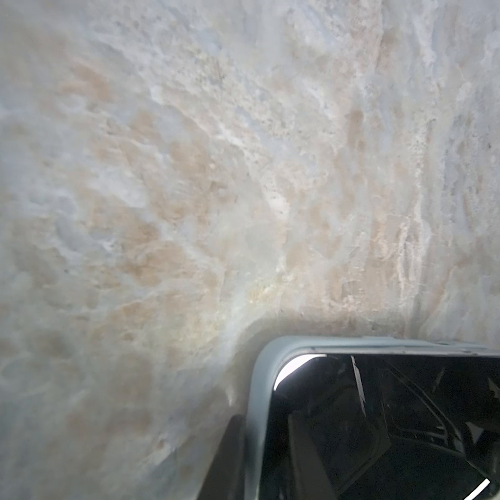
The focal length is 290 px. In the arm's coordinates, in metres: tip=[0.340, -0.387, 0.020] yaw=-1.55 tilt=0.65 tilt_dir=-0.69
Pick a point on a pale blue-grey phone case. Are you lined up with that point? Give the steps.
Pale blue-grey phone case: pixel (263, 379)
Going straight down, the gripper lands at: (261, 430)
Offset right in the picture ≈ 0.001 m
Offset up in the picture ≈ 0.016 m
Picture right, in the arm's axes = (cos(yaw), sin(yaw)) = (cos(-1.55), sin(-1.55)) = (0.021, -1.000)
Picture up, in the arm's axes = (-sin(yaw), cos(yaw)) = (1.000, 0.021)
Move = offset right × picture right + offset up × picture up = 0.001 × (0.021, -1.000) + 0.016 × (1.000, 0.021) = (0.016, -0.001) m
New position = tip + move = (0.340, -0.387) + (0.016, -0.001) = (0.356, -0.388) m
Distance to move = √(0.016² + (-0.001)²) = 0.016 m
Lined up (within 0.02 m)? 0.016 < 0.02, so yes
